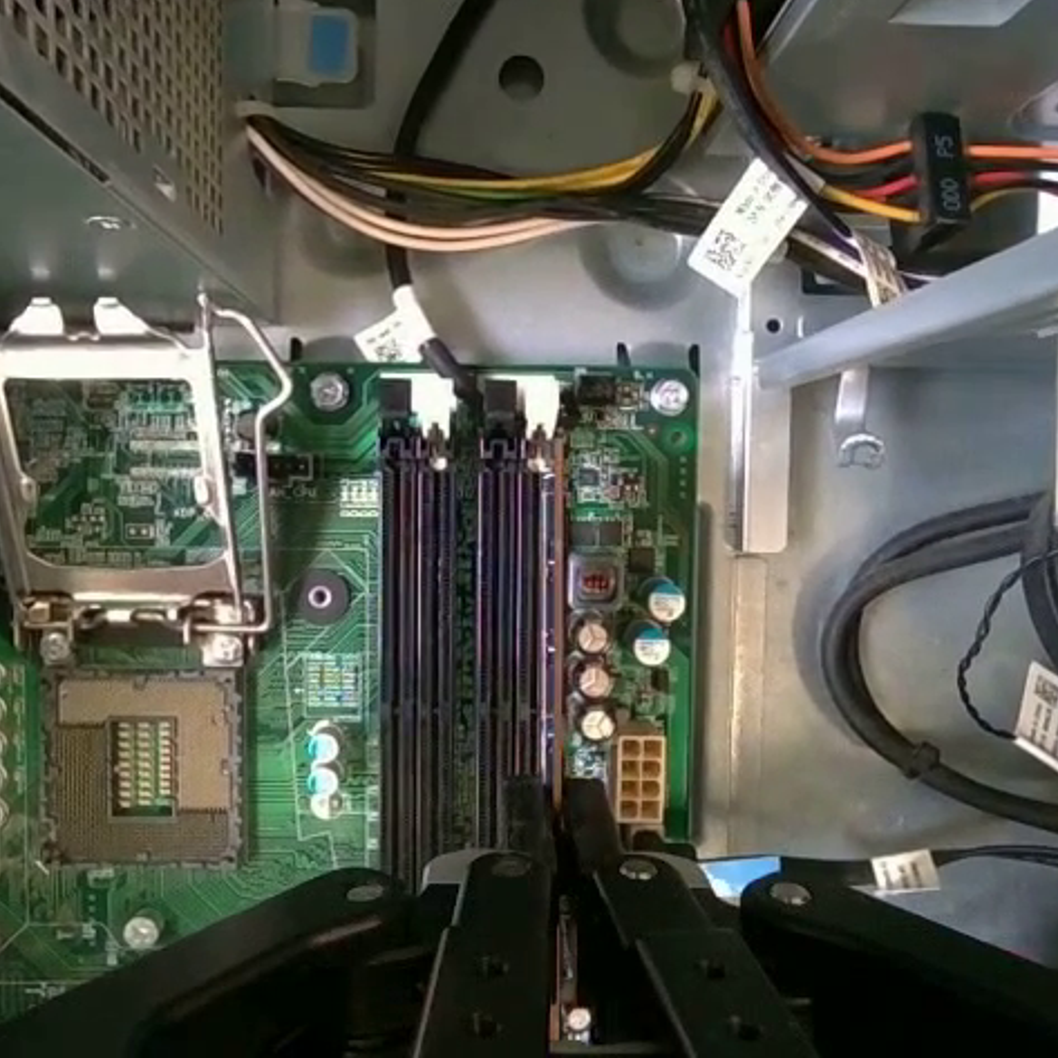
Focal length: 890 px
(1) What's the square processor socket at column 142, row 745's width, in m?
Solution: About 0.040 metres
